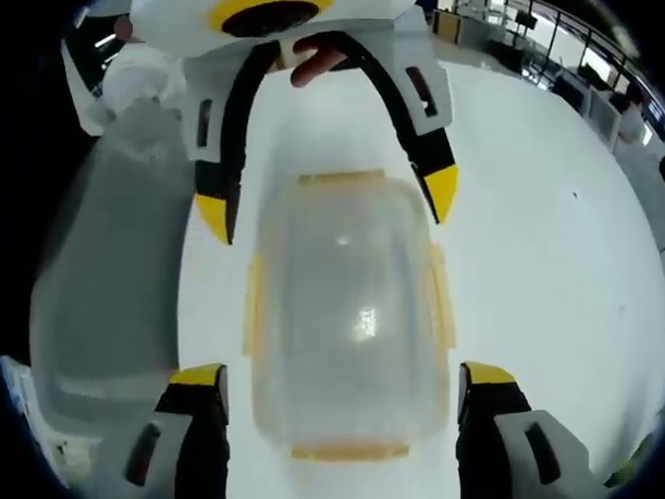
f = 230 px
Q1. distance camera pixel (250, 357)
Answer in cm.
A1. Around 17.9 centimeters.

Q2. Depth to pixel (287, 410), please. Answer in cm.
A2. Around 15.7 centimeters.

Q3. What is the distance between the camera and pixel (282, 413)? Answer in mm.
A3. Around 156 millimeters.

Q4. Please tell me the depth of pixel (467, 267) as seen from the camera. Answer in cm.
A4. Around 19.0 centimeters.

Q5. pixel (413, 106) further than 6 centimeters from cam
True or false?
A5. True.

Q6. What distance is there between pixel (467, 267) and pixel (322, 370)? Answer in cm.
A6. Around 16.0 centimeters.

